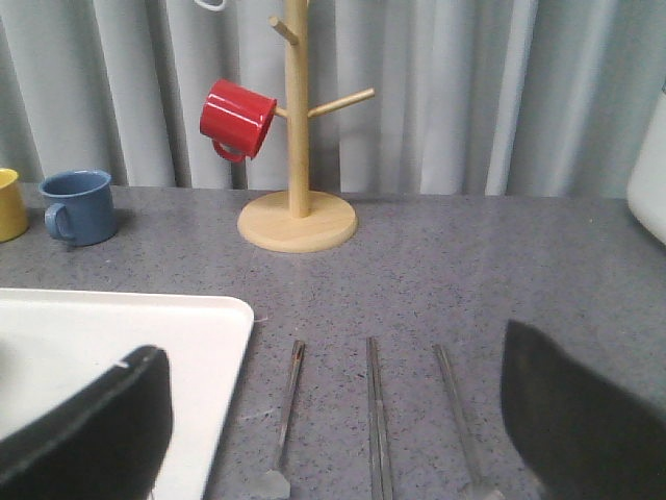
Input: Starting from the centre of the picture, which direction leads away from the white plate at (60,338), left or right?
Output: right
Input: Would cropping away the right half of this picture keep the part of the white plate at (60,338) in view?
Output: yes
